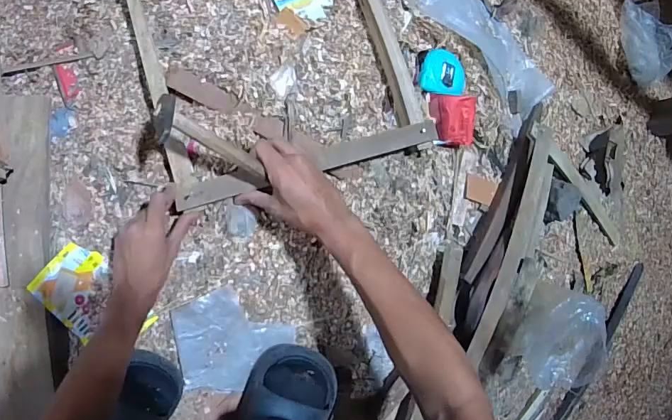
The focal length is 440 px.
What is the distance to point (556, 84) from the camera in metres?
0.75

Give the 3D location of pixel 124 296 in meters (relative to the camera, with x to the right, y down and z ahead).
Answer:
(-0.218, 0.095, 0.417)

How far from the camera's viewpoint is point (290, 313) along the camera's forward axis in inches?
22.72

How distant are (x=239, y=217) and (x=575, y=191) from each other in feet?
1.90

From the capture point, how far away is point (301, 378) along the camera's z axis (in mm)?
512

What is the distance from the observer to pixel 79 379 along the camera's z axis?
0.31 m

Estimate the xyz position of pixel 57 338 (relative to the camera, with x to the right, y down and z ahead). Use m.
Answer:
(-0.352, 0.179, 0.474)

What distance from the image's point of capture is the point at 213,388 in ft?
1.76

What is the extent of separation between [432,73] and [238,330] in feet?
1.47

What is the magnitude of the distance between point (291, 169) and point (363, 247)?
4.42 inches

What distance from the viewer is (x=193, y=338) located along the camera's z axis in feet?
1.71

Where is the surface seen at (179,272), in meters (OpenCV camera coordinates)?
(-0.197, 0.082, 0.532)

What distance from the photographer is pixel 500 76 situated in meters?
0.67

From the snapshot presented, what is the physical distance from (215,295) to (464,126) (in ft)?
1.38

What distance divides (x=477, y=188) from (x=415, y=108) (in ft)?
0.56

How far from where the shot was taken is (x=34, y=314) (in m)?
0.44

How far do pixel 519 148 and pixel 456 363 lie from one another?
42.9 centimetres

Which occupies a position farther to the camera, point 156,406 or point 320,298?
point 320,298

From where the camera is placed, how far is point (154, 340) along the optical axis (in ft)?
1.69
